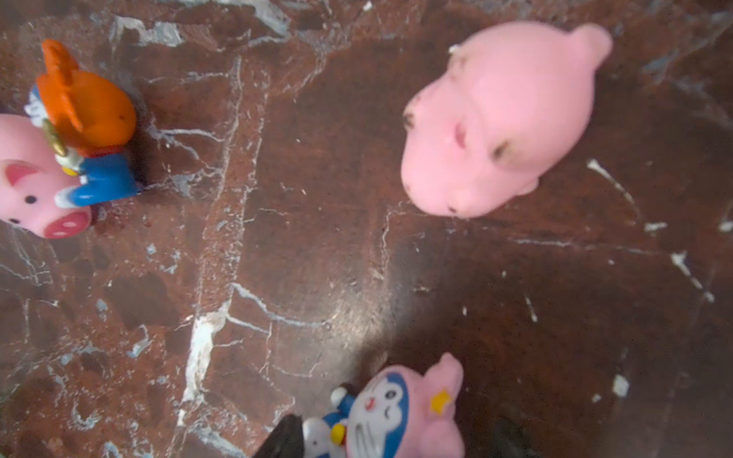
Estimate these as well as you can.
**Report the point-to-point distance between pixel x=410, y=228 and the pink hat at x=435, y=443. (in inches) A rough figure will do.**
2

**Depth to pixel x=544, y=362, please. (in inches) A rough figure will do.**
4

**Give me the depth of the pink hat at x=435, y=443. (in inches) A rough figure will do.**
3

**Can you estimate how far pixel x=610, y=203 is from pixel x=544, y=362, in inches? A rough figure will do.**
2

